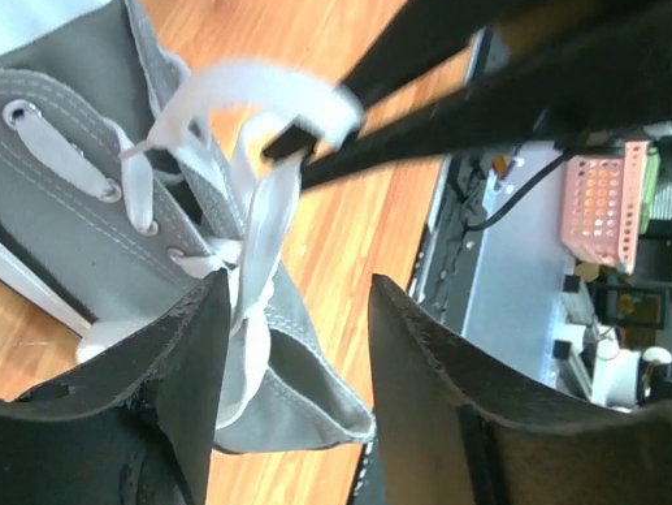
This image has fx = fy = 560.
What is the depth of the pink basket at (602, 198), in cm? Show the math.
Physical span ≈ 12.0 cm
Edges: (563, 199), (640, 208)
Span in the image = √((640 - 563)² + (208 - 199)²) = 78 px
Distance from the camera = focal length × physical span / span in the image = 560 × 12.0 / 78 = 86.2 cm
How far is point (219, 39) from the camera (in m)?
0.264
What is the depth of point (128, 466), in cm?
6.2
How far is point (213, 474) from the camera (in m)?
0.274
